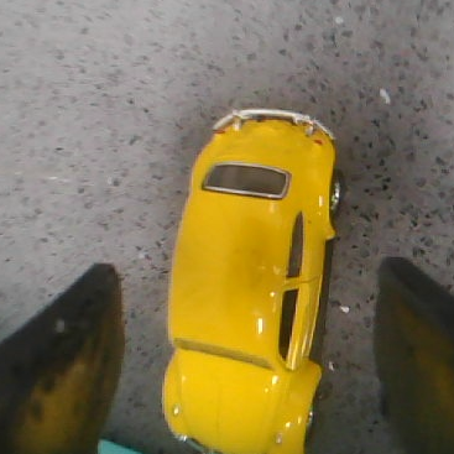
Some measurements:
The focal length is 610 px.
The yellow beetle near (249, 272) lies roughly 5.2 centimetres from the fingertips.
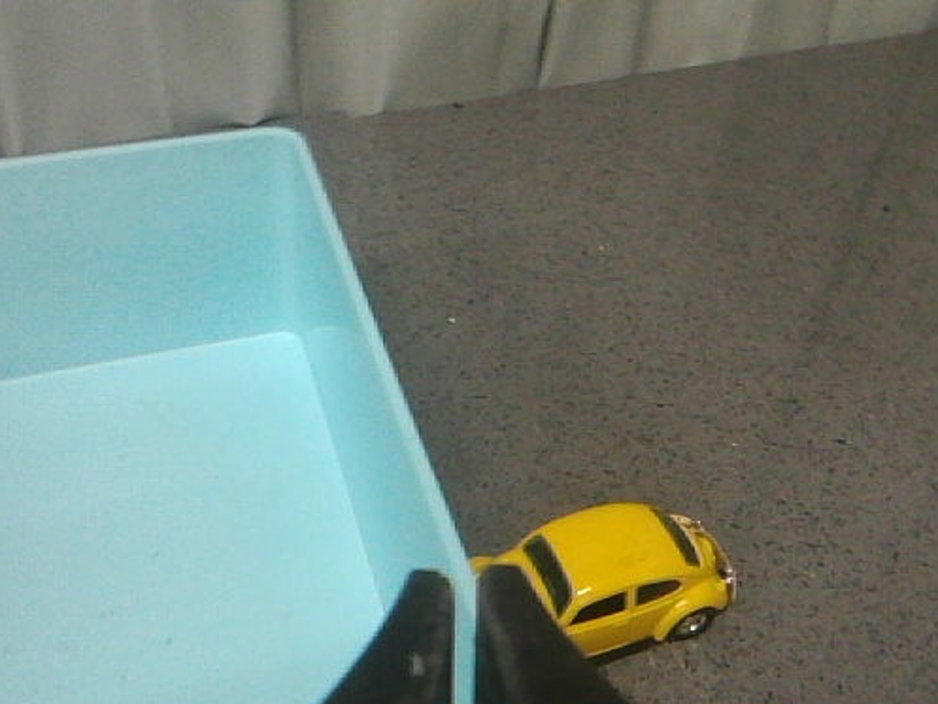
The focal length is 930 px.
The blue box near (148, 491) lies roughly 28.6 centimetres from the fingertips.
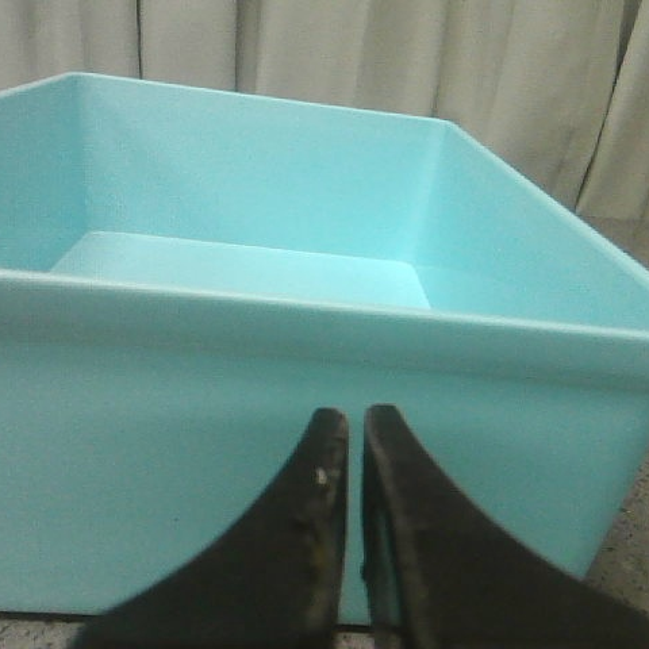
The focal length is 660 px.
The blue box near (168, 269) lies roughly 30.9 centimetres from the fingertips.
